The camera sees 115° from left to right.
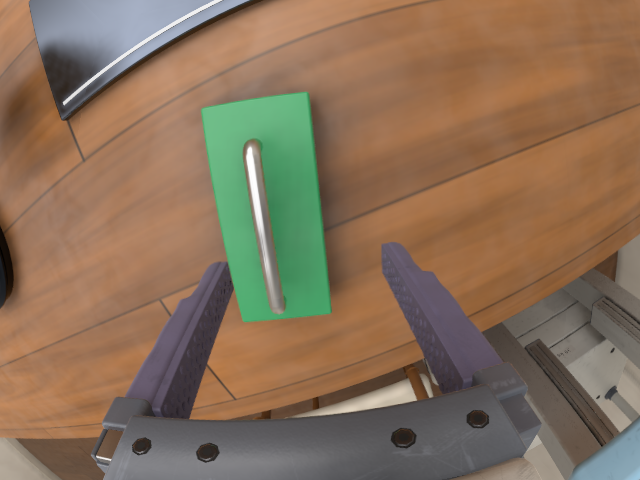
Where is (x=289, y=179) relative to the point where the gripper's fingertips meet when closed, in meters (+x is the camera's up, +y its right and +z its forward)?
(0.053, -0.012, 0.033)

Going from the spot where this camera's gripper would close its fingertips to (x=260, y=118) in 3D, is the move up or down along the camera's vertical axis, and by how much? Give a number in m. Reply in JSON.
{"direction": "up", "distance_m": 0.090}

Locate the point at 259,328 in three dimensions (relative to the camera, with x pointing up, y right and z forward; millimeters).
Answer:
(-79, -54, 275)

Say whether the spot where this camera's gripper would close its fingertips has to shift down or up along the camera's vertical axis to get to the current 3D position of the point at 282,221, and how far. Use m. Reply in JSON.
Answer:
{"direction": "up", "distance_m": 0.027}

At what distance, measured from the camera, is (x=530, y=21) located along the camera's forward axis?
188 millimetres

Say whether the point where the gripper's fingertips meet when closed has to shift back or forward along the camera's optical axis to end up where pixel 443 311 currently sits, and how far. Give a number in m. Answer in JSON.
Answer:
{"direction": "back", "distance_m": 0.067}

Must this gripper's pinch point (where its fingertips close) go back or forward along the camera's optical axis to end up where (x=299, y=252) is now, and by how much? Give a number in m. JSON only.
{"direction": "forward", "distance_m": 0.051}

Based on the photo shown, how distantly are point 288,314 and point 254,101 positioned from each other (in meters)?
0.15

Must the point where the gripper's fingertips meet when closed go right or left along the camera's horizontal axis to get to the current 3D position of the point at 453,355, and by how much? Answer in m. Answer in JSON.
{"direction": "right", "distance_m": 0.046}

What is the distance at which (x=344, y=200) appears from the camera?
0.24 meters

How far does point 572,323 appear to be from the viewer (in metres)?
0.60

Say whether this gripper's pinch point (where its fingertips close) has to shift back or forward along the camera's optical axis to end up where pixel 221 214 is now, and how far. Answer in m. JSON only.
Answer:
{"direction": "forward", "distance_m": 0.039}

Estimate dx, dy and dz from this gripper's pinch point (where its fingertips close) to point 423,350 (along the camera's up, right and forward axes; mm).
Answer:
(-26, 45, -61)

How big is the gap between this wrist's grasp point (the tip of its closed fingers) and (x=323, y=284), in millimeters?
65

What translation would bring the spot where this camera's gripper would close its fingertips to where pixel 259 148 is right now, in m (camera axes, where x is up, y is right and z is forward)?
(0.063, -0.025, -0.005)

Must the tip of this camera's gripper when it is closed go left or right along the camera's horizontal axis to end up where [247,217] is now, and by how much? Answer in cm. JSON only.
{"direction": "left", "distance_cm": 4.1}

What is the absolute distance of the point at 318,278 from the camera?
0.23 meters

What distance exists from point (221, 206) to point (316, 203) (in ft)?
0.21

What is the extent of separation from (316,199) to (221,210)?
6.4cm

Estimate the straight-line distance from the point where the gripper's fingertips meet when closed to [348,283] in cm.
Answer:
10.4
